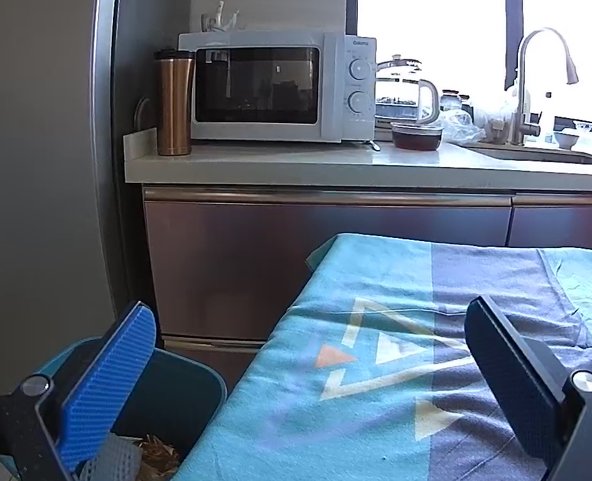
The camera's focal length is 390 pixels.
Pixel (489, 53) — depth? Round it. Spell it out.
forty-eight inches
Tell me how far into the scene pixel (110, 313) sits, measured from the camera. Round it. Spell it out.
twenty-six inches
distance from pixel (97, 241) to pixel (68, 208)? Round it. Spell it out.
three inches
